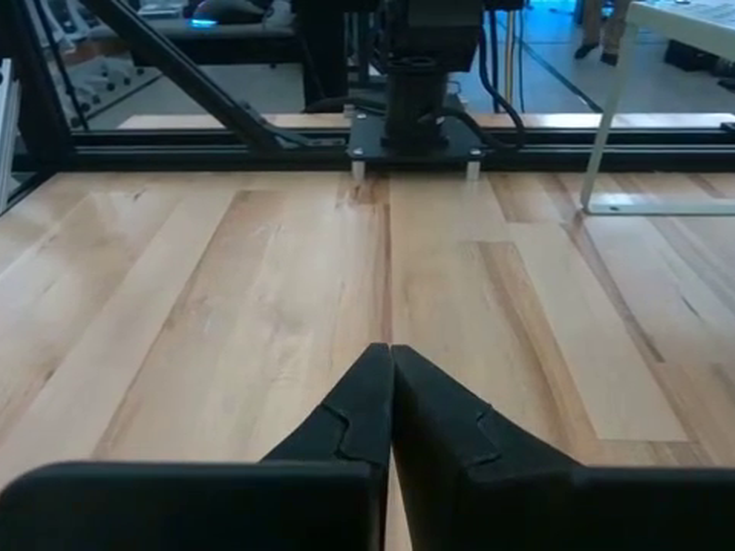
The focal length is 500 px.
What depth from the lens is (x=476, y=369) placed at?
267mm

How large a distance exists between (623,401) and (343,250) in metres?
0.204

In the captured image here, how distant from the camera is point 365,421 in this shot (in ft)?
0.225

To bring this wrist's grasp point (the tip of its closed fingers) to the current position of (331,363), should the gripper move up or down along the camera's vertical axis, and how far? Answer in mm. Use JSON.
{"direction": "down", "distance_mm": 29}

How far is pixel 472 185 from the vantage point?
17.99 inches

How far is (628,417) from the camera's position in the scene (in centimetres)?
24.1

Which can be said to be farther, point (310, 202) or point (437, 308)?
point (310, 202)

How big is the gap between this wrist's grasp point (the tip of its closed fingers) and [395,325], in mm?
188

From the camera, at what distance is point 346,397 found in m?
0.077

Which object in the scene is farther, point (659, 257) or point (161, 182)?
point (161, 182)

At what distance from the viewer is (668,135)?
51.2 cm

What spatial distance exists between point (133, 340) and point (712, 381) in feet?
1.038

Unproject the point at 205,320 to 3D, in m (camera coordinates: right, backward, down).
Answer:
(-0.099, -0.300, 0.028)

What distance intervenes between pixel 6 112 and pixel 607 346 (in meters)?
0.509

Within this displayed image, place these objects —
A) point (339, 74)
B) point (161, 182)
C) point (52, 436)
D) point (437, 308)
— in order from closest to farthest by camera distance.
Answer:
point (52, 436), point (437, 308), point (161, 182), point (339, 74)

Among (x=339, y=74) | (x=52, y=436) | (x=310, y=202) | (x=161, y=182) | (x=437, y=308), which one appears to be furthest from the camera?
(x=339, y=74)

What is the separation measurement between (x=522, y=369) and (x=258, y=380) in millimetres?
141

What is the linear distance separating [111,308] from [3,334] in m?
0.061

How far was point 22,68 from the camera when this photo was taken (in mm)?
430

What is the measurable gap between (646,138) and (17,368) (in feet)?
1.872

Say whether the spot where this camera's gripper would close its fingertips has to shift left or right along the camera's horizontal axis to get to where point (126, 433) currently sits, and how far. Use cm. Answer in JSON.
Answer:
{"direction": "left", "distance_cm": 12.1}

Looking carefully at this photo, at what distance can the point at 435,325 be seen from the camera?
0.297 meters

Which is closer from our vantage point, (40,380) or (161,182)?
(40,380)

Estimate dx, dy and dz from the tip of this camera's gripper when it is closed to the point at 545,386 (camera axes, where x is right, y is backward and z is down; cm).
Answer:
(8.5, -14.8, 3.8)

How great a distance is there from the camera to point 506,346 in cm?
28.2

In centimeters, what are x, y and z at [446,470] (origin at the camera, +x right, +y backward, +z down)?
(1.0, -6.4, 2.5)

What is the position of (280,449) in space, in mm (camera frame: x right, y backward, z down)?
(-11, -62, 22)
